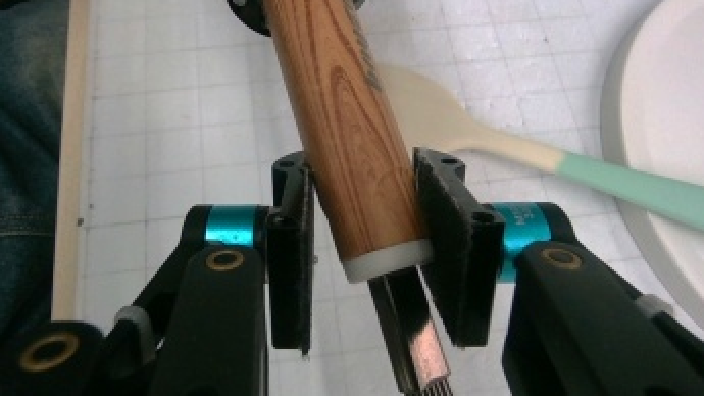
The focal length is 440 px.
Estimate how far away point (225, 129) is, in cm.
19.3
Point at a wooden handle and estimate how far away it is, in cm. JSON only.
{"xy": [358, 162], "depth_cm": 8.9}
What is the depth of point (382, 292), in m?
0.09
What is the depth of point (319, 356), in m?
0.16
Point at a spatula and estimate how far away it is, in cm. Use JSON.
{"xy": [439, 127], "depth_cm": 18.7}
